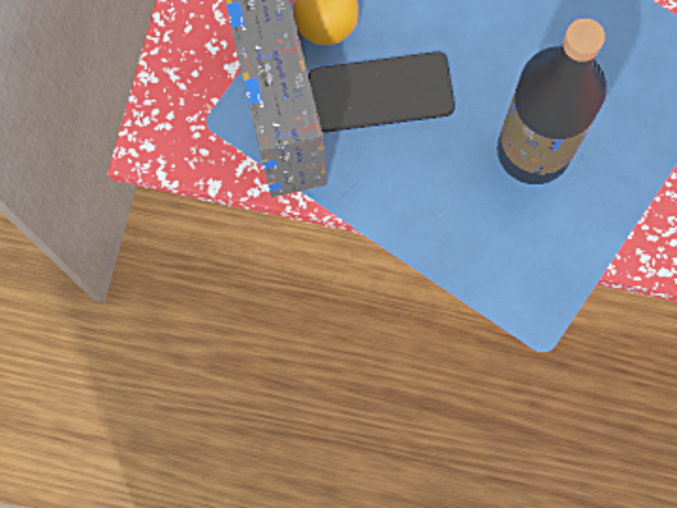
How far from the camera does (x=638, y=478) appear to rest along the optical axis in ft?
6.973

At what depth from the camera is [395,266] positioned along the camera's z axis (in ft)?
7.241

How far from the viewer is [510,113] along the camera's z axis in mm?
1202

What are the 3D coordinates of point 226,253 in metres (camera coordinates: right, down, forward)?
(-0.195, -0.002, 2.215)

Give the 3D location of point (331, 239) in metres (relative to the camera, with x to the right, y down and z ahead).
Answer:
(-0.012, -0.025, 2.218)

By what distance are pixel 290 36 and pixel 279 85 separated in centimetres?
4.9

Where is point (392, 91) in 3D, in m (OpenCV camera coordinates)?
(0.056, -0.169, 1.324)

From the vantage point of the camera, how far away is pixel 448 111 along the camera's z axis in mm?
1318

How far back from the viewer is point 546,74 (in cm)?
109.6

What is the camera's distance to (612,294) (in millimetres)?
2192

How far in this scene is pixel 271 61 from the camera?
1.167 metres

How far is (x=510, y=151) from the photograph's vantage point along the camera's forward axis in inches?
49.41

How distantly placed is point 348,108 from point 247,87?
0.185 metres

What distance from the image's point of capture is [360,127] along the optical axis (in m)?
1.319
